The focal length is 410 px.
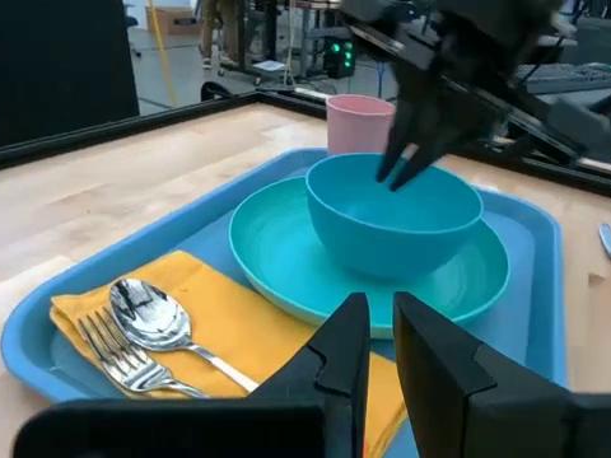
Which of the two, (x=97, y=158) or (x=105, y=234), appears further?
(x=97, y=158)

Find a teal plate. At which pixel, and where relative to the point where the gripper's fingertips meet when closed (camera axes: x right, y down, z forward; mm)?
(271, 255), offset (-50, 4, 279)

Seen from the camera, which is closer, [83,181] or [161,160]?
[83,181]

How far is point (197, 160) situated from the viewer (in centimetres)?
59.8

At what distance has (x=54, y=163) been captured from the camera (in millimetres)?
556

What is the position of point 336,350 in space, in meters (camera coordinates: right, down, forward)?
(0.006, 0.021, 0.072)

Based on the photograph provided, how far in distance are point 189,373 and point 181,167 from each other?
366mm

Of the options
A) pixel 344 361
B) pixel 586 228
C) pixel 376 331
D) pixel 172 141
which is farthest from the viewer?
pixel 172 141

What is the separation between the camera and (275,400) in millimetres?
37

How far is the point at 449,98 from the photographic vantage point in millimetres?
251

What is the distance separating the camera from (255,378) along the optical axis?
0.268 meters

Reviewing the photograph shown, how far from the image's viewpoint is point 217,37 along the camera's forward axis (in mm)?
5560

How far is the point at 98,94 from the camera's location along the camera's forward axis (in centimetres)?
262.1

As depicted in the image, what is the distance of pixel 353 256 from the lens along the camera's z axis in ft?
1.042

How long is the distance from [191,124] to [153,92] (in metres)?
3.769

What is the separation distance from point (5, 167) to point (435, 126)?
0.523m

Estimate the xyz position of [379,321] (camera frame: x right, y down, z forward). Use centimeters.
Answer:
(5.8, 7.2, 31.6)

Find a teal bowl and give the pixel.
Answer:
[392, 223]

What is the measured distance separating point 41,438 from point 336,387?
3.6 cm
